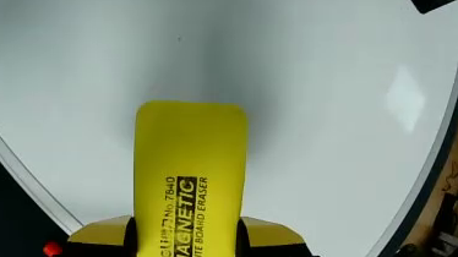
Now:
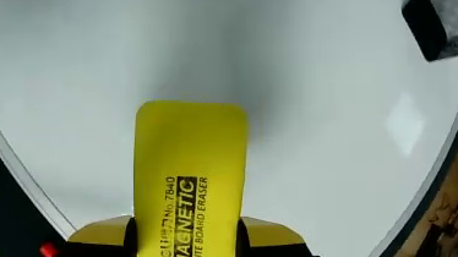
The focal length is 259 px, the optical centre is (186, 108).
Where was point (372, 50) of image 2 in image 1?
[364, 3]
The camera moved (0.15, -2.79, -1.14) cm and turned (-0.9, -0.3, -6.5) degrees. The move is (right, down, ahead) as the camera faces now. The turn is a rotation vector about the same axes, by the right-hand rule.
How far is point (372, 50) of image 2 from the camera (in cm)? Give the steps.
In image 1: (364, 3)
Lens distortion: too large to triangulate
Estimated depth ≈ 19.7 cm
